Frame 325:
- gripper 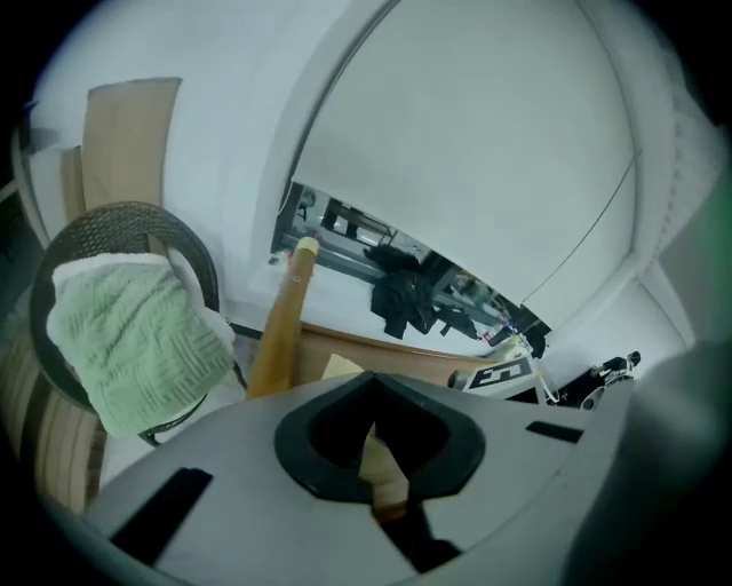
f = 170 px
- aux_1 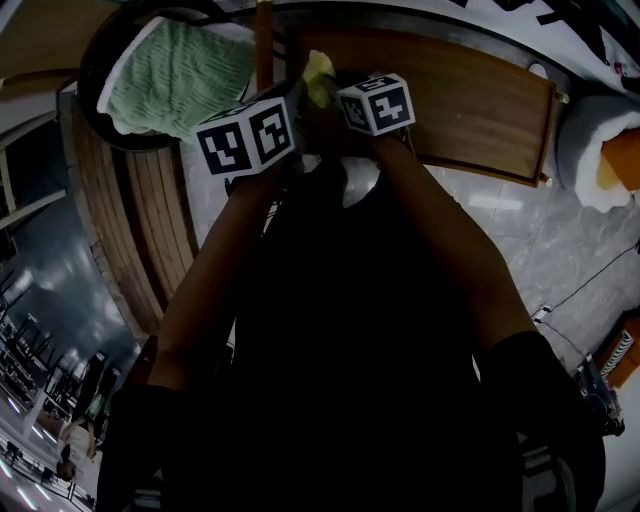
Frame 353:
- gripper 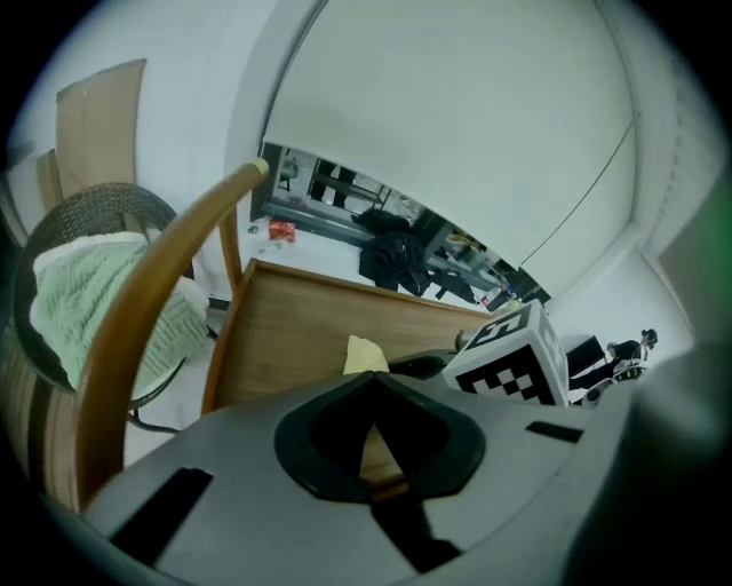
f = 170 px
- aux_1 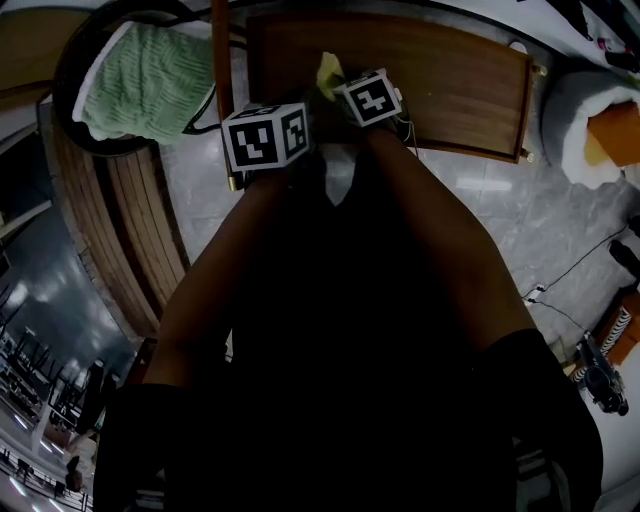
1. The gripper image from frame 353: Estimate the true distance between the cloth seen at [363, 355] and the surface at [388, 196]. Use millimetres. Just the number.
1565
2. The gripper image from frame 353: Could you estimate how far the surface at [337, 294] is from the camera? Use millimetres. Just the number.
271
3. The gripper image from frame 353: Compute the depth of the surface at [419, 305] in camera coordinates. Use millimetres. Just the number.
346
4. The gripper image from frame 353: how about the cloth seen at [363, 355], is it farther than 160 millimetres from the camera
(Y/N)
Y
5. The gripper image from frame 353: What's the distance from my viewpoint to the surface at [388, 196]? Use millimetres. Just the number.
1452
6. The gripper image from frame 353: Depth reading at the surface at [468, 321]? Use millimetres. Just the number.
404
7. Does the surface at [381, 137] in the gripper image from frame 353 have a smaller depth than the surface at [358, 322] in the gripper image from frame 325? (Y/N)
Y
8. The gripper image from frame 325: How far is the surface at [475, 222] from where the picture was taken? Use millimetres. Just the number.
686
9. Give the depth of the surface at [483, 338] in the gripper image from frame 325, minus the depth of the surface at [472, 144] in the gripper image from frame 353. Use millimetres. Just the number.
688
